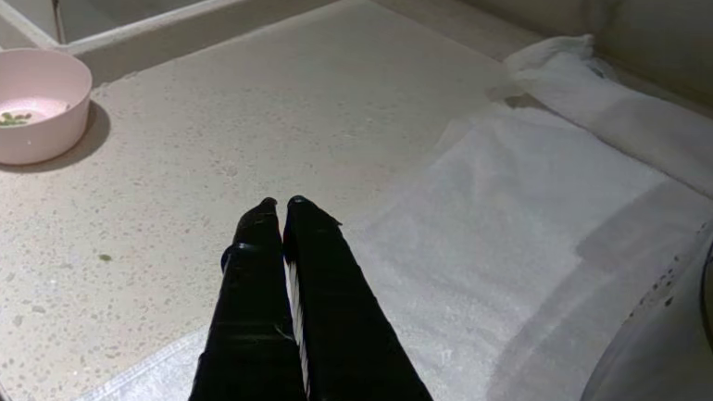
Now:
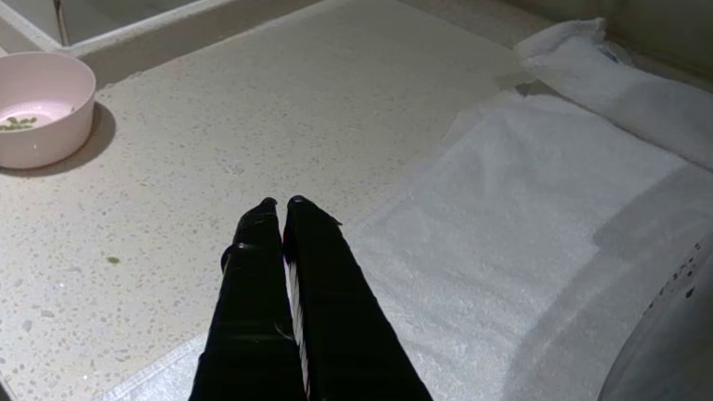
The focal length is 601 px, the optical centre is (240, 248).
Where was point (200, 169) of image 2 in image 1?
[193, 170]
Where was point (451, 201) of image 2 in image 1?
[440, 209]
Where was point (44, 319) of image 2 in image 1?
[35, 314]
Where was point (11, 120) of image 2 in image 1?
[5, 116]
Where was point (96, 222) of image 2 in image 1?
[89, 220]
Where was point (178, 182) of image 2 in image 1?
[171, 183]
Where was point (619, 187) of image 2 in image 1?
[603, 200]
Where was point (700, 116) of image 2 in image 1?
[682, 133]
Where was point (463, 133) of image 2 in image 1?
[453, 143]
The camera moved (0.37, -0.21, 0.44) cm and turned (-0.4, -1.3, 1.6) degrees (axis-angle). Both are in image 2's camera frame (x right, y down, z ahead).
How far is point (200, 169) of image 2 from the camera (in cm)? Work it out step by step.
In image 1: (193, 170)
Lens distortion: small
With the camera's turn undone = (193, 170) rotated by (0.4, 1.3, -1.6) degrees = (204, 167)
Disparity in x = 204 − 200 = 4 px, too small to triangulate
Depth by eye ≈ 48.1 cm
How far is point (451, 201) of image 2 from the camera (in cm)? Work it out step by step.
In image 1: (440, 209)
Lens distortion: small
With the camera's turn undone = (440, 209) rotated by (0.4, 1.3, -1.6) degrees = (454, 199)
Disparity in x = 454 − 451 = 3 px, too small to triangulate
Depth by eye ≈ 44.5 cm
